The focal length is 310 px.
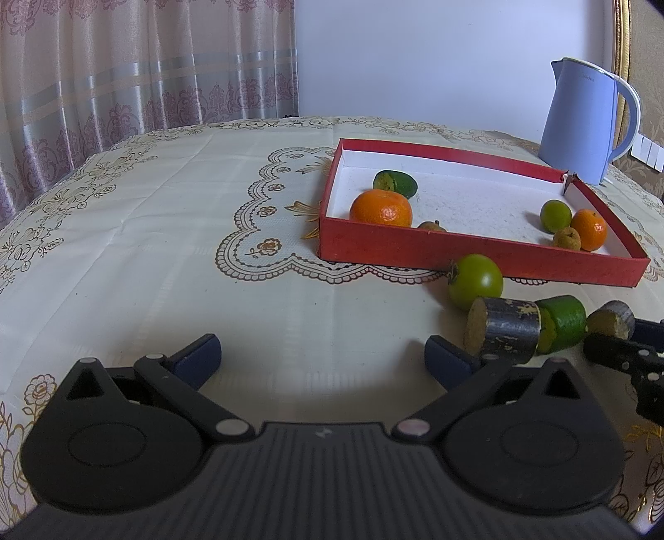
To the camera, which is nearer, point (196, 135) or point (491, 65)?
point (196, 135)

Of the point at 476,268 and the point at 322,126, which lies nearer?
the point at 476,268

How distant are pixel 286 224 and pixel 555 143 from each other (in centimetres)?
52.8

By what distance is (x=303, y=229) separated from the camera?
243mm

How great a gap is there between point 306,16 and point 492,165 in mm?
1114

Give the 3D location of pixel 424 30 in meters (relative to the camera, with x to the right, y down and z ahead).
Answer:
(0.356, -0.832, 0.832)

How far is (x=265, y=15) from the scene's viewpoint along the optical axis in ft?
2.945

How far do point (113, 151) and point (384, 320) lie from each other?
59.6cm

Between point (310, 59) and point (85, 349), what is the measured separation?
4.217 feet

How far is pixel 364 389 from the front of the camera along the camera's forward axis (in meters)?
0.135

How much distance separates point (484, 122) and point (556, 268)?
1.019m

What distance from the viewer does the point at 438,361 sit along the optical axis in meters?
0.118

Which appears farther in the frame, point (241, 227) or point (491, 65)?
point (491, 65)

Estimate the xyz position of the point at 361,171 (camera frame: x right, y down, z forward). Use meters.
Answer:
(0.041, -0.102, 0.332)

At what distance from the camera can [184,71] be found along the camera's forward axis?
2.351 ft

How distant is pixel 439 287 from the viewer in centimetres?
19.0

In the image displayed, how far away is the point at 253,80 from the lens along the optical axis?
1017 mm

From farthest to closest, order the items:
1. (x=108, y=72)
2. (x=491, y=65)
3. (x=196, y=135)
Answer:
(x=491, y=65)
(x=108, y=72)
(x=196, y=135)

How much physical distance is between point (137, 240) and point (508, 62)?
118.9 cm

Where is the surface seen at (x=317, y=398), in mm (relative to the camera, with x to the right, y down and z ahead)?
(-3, 61, 131)

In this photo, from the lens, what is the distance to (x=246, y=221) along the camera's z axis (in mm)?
252

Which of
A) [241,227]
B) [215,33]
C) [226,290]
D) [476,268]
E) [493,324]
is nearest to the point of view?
[493,324]

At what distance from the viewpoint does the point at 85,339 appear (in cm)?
14.6
